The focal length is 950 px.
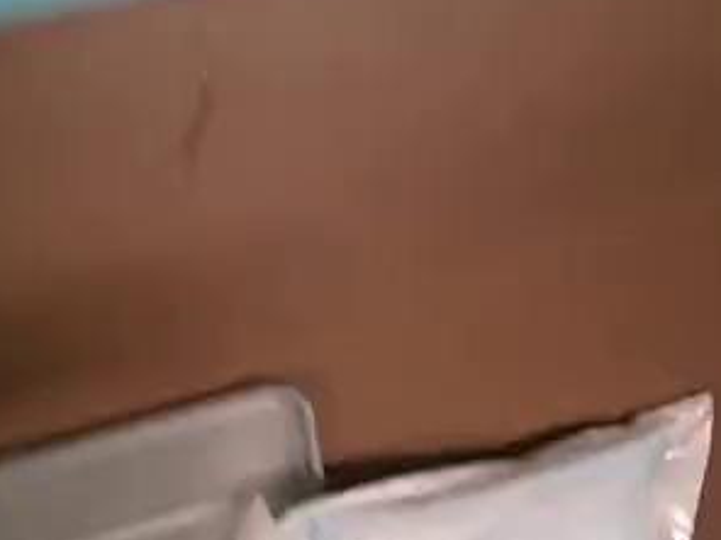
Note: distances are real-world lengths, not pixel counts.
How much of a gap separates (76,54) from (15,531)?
183 mm

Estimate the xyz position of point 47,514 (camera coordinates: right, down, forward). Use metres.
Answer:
(-0.123, 0.096, 0.358)

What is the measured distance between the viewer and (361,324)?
0.380m

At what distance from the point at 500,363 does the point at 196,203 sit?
0.504ft

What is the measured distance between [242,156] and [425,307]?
0.329 feet

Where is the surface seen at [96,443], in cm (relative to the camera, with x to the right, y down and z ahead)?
(-10.2, 6.7, 35.5)

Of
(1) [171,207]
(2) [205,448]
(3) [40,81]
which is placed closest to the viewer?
(3) [40,81]

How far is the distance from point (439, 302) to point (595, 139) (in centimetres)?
9.0

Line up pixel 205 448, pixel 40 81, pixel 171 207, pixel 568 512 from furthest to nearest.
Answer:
1. pixel 568 512
2. pixel 205 448
3. pixel 171 207
4. pixel 40 81

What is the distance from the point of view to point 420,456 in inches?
16.30

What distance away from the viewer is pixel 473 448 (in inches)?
16.65

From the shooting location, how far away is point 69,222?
1.067 ft

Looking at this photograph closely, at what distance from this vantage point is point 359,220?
1.193 ft

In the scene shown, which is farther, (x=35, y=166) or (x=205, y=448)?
(x=205, y=448)

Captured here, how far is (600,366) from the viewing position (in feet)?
1.414

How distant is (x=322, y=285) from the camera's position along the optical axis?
1.206 feet

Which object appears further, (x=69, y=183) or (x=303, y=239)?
(x=303, y=239)

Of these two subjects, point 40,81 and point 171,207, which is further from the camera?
point 171,207

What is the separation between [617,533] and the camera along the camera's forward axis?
440 millimetres

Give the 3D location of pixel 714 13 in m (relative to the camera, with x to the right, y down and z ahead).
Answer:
(0.139, -0.100, 0.387)

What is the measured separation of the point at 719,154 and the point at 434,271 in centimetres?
13.6

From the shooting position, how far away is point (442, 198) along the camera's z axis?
1.223 ft

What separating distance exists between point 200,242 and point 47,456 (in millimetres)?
101
